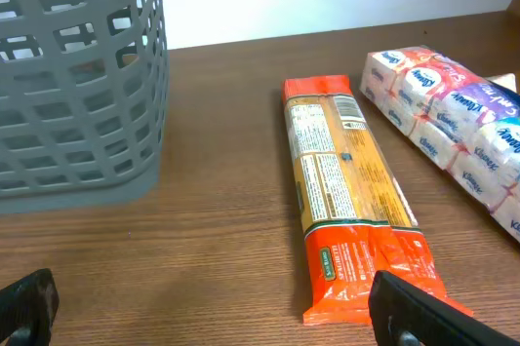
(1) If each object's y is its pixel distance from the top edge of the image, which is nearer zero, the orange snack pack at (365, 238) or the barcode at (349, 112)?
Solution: the barcode
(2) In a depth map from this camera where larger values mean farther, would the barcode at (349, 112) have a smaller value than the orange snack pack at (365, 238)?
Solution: no
